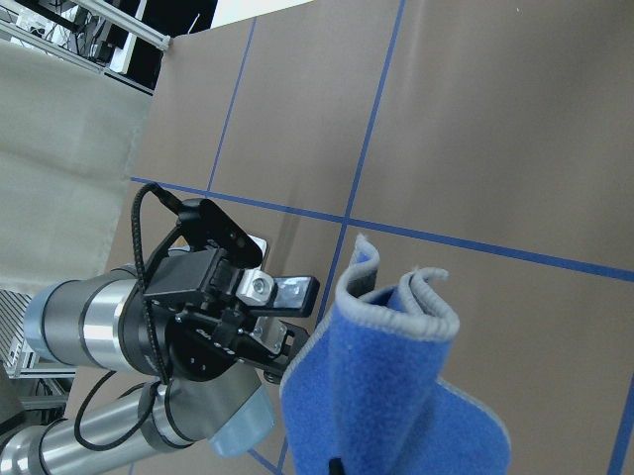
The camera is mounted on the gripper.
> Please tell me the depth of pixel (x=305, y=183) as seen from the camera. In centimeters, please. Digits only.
78.8
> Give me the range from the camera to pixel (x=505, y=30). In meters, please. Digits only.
0.589
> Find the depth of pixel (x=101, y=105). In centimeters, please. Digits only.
172.9
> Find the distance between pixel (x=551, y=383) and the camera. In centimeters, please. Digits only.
47.4
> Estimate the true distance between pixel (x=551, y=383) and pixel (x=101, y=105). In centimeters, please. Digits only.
176.6
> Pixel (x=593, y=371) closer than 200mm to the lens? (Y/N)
N
